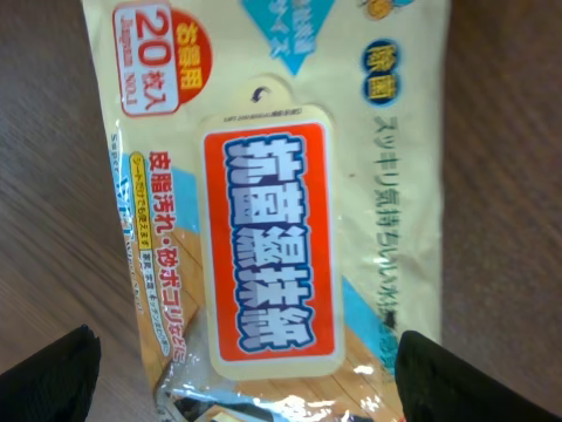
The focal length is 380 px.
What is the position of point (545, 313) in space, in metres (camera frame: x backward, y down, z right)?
(-0.174, 0.044, 0.113)

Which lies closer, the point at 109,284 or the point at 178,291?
the point at 178,291

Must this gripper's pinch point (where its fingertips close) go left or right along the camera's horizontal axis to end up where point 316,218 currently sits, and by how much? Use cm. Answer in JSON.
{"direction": "right", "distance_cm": 2.1}

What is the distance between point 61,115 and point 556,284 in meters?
0.22

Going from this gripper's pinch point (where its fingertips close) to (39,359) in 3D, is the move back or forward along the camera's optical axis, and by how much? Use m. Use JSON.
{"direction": "back", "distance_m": 0.025}

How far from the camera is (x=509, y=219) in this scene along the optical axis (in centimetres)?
16.4

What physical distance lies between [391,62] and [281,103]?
37 mm

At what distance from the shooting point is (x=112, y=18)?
12.9 centimetres

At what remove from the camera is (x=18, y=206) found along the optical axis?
0.553 ft

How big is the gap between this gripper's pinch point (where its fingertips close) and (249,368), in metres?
0.05

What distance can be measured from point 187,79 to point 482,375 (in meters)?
0.12

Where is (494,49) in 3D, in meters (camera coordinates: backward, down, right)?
(-0.149, -0.060, 0.079)

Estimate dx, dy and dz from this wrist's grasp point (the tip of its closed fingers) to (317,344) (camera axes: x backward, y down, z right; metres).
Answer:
(-0.046, 0.014, 0.022)

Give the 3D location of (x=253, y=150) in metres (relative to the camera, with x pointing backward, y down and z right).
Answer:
(-0.133, -0.021, -0.010)

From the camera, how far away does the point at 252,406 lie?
146 mm

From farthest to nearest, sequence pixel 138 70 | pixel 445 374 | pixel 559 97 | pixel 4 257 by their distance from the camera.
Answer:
1. pixel 4 257
2. pixel 559 97
3. pixel 138 70
4. pixel 445 374

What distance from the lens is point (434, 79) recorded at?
12.8 cm

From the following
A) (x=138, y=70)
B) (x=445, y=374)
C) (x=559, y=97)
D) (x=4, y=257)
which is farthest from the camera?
(x=4, y=257)

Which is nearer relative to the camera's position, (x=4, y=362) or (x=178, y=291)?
(x=178, y=291)

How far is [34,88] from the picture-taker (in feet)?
0.51

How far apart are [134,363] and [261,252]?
0.345ft

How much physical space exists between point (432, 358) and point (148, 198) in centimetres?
10.3

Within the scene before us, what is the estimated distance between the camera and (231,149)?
0.438 feet

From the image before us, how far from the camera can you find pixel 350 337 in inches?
5.50

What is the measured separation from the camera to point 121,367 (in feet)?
0.62

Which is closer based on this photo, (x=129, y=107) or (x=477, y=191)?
(x=129, y=107)

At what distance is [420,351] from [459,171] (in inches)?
3.81
